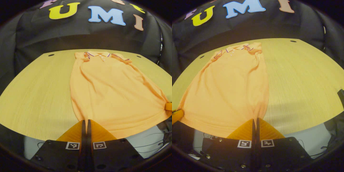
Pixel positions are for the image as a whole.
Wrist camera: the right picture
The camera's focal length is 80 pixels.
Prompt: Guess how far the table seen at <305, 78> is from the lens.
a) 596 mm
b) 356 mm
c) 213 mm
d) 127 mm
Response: c)

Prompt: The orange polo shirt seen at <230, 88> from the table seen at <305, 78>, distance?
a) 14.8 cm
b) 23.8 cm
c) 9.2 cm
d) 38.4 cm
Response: b)

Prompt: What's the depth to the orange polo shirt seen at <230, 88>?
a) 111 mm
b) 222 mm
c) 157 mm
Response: b)

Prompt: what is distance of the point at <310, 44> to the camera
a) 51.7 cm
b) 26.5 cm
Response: a)

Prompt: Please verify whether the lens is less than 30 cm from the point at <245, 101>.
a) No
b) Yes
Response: b)

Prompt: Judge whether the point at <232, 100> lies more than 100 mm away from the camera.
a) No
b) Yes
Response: b)

